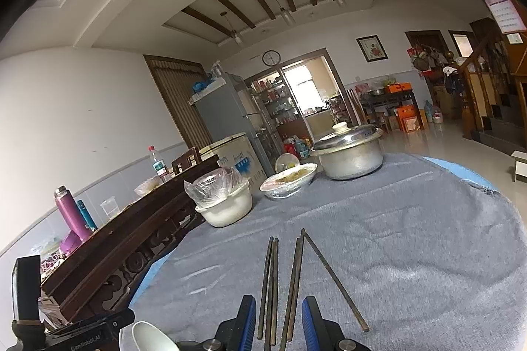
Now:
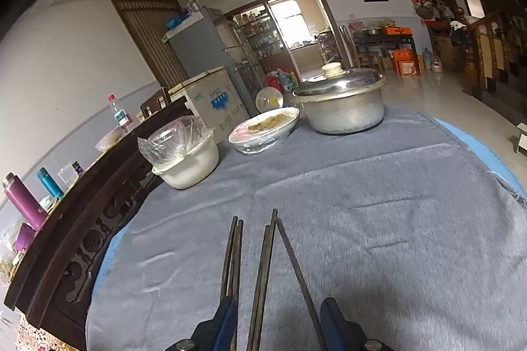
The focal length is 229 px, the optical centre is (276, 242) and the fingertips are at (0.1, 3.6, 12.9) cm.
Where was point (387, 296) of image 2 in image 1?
[389, 262]
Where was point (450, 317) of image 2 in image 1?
[438, 266]
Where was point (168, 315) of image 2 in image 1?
[214, 304]
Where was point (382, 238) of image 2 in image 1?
[382, 233]
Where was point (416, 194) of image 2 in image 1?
[406, 205]
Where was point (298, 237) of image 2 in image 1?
[322, 242]
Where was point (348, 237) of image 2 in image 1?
[358, 237]
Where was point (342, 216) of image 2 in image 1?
[353, 225]
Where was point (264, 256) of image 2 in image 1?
[296, 255]
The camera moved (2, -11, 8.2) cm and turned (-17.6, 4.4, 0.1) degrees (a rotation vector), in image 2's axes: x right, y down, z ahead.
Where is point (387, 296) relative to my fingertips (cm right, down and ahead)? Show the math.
Match in image 1: (389, 262)
Lens distortion: significant, but it mostly cancels in the depth
Corrected for the turn = (389, 262) rotated by (17.6, -4.4, -0.1) degrees = (370, 191)
Shift in y = 191 - 296 = -105 px
Pixels from centre = 191 - 242 = -51 px
Depth = (focal length · move down - pixels from centre · move ahead) / shift = (229 · (-11) - (-51) · 8.2) / (-105) = (-2519 - (-418.2)) / (-105) = -2100.8 / (-105) = 20.0 cm
Right of the camera ≈ 10.9 cm
Down from the camera ≈ 5.3 cm
Offset = (right, down, depth) - fingertips = (10.9, 5.3, 20.0) - (0.1, 3.6, 12.9) = (10.8, 1.7, 7.1) cm
If I closed now, would that point be between the fingertips? no
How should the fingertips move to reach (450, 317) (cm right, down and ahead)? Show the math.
Match in image 1: (438, 266)
Lens distortion: too large to triangulate
Depth by eye ≈ 15.2 cm
Right of the camera ≈ 15.7 cm
Down from the camera ≈ 6.8 cm
Offset = (right, down, depth) - fingertips = (15.7, 6.8, 15.2) - (0.1, 3.6, 12.9) = (15.6, 3.2, 2.3) cm
If I closed now, would that point be between the fingertips? no
